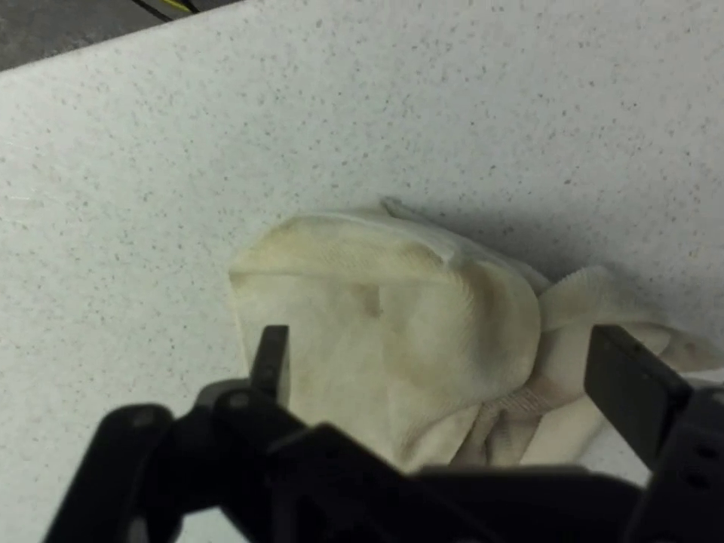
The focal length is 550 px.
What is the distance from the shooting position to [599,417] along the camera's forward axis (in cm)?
26.9

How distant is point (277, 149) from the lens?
10.27 inches

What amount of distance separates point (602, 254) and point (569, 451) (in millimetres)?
97

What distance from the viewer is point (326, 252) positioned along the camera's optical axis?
248 millimetres

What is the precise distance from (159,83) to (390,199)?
0.12 m

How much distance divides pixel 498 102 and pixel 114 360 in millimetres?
237

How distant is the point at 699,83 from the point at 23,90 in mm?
307

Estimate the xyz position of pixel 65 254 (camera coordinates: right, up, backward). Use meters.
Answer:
(-0.154, 0.009, -0.280)

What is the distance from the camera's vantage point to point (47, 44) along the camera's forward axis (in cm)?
110.9

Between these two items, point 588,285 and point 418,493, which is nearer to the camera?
point 418,493

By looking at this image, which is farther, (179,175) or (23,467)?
(23,467)

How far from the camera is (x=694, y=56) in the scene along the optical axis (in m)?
0.24

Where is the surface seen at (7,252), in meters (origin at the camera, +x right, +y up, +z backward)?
(-0.187, 0.010, -0.281)

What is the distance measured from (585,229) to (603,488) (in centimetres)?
19.3

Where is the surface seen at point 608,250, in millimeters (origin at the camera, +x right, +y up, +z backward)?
(117, 10, -270)

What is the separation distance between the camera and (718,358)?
283mm

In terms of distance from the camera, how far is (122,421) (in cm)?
10.3

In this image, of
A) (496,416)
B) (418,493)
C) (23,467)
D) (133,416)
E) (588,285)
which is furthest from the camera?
(23,467)

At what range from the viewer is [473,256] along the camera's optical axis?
0.798 feet

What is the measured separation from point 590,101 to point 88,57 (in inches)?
9.02

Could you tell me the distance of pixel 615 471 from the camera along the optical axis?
0.30 m

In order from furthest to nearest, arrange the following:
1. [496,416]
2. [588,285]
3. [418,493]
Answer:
1. [496,416]
2. [588,285]
3. [418,493]

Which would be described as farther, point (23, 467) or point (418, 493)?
point (23, 467)
